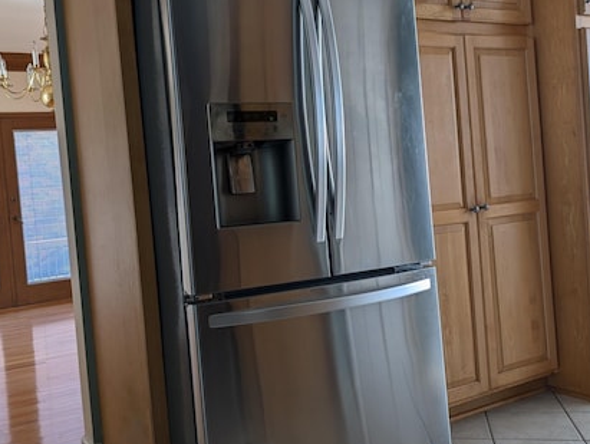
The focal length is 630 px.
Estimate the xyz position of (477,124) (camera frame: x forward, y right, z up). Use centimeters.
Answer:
(279, 78, 42)

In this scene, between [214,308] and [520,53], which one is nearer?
[214,308]

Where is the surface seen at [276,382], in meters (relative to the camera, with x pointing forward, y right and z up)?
(1.91, -0.06, -0.48)

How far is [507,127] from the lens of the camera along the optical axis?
289cm

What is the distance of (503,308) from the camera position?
286 centimetres

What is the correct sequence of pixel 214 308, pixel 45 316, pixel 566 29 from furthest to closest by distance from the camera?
pixel 45 316, pixel 566 29, pixel 214 308

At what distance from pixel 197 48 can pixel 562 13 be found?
187cm

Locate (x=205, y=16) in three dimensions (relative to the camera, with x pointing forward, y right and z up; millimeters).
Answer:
(1804, -258, 593)

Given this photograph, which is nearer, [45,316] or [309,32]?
[309,32]

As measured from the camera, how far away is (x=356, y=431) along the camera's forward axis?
2.06 meters

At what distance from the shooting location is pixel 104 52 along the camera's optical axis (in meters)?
2.09

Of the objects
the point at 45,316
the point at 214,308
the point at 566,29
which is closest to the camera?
the point at 214,308

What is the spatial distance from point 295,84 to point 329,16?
9.7 inches

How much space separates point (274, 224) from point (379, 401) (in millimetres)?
697

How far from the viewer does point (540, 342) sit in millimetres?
2982

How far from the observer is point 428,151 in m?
2.63

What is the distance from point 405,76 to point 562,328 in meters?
1.52

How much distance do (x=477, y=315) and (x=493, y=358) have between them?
0.21 meters

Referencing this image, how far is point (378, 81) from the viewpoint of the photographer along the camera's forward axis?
2.14 m

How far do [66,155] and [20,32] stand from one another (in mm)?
3741

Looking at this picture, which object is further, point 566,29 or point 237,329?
point 566,29

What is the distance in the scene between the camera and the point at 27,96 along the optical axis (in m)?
6.54

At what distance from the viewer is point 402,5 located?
2.22m
